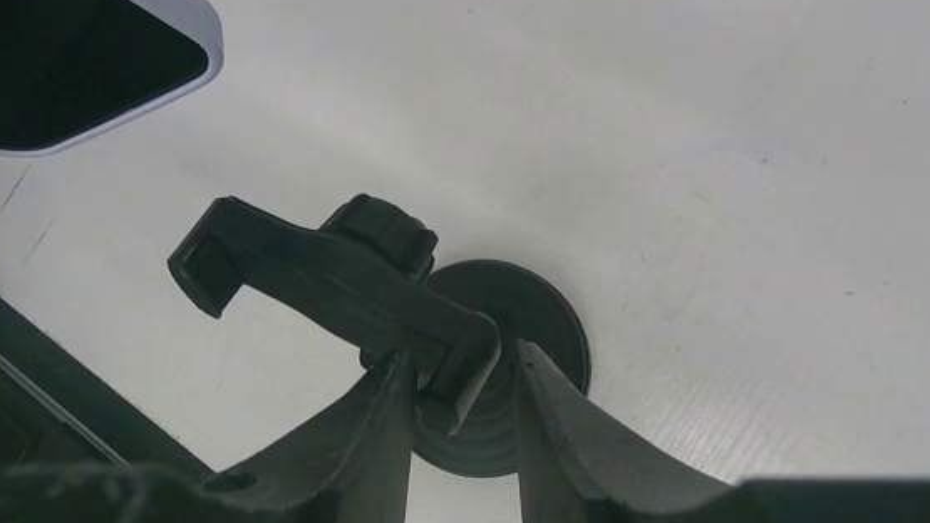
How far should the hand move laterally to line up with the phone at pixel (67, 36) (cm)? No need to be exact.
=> 7 left
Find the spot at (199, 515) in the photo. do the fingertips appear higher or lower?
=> higher
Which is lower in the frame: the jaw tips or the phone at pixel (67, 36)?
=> the jaw tips
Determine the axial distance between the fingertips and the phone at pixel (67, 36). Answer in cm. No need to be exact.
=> 3
